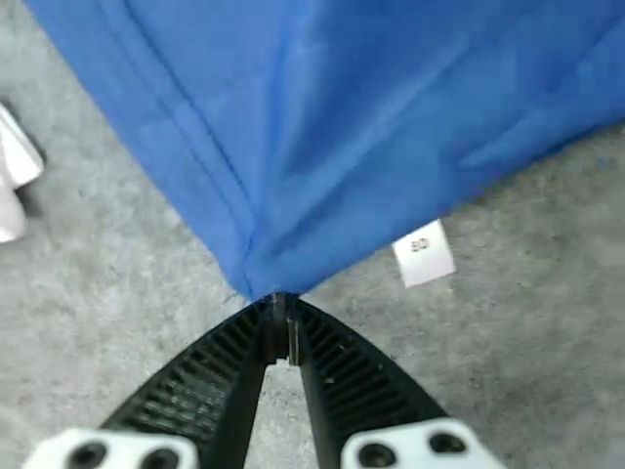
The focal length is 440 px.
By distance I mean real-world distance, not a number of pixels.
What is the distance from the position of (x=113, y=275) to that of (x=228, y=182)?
52mm

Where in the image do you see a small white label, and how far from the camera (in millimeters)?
(424, 253), 145 millimeters

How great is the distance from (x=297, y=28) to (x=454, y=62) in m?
0.044

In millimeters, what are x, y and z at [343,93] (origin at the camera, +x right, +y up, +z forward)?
(12, 39, 125)

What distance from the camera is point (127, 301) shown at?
15.4 cm

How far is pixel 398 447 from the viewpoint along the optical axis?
7.2 cm

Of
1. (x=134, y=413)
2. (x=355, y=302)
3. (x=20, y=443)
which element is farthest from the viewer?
(x=20, y=443)

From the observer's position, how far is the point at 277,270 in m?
0.139

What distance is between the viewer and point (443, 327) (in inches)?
6.09

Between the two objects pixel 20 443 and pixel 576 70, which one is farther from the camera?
pixel 20 443

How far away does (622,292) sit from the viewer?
0.148m

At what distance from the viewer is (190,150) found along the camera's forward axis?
13.4 centimetres

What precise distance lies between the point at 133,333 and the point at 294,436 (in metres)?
0.074

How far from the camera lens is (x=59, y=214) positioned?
143mm

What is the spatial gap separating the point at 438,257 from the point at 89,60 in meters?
0.121

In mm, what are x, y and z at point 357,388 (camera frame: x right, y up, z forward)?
(11, -32, 90)

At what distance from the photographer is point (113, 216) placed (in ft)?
0.468

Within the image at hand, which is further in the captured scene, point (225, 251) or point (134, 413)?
point (225, 251)
